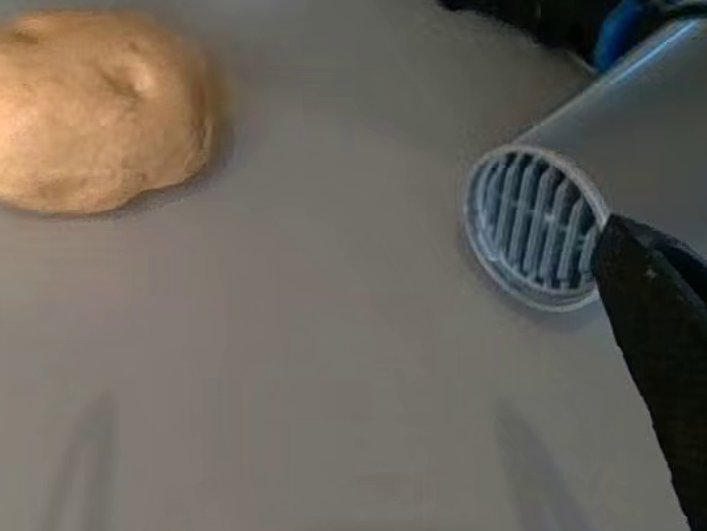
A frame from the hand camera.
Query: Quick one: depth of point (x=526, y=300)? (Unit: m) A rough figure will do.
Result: I'd say 0.27 m.
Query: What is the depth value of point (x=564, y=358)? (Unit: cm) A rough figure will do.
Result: Roughly 25 cm from the viewpoint.
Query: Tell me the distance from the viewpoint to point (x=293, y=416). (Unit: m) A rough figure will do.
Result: 0.22 m, roughly.
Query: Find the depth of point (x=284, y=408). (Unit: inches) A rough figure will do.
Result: Depth: 9 in.
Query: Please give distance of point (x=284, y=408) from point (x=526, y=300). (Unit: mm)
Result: Straight line: 86 mm.
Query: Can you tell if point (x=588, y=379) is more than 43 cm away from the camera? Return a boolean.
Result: false
